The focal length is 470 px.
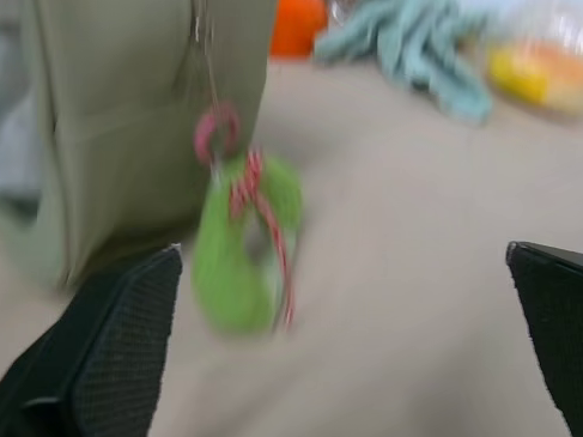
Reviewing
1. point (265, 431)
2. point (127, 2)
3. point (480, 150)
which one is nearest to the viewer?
point (127, 2)

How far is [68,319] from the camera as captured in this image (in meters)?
0.07

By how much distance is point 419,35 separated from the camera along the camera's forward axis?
1.367ft

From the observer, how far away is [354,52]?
423mm

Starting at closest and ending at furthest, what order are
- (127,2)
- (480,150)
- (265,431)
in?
(127,2) < (265,431) < (480,150)

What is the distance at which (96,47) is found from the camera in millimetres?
127

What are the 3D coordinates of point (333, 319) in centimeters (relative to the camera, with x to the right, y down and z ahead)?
(1.8, 4.3, 20.3)

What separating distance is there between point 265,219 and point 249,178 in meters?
0.03

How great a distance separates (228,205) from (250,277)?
30 millimetres

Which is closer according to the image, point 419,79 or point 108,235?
point 108,235

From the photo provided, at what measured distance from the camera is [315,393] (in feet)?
0.58

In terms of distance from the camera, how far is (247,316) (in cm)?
18.5

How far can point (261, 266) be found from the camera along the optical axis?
0.20 meters

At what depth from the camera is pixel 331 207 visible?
259mm

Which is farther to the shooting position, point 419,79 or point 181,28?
point 419,79

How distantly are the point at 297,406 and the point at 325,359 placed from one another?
23mm

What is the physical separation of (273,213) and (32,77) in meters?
0.10

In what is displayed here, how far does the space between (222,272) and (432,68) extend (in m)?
0.29

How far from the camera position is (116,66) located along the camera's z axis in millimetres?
135

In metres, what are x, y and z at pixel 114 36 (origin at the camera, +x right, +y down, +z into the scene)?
(-0.048, -0.050, 0.129)

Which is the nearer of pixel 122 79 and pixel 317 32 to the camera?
pixel 122 79

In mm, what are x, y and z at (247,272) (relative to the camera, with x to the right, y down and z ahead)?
(-17, 21, 185)

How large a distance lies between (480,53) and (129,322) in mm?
461
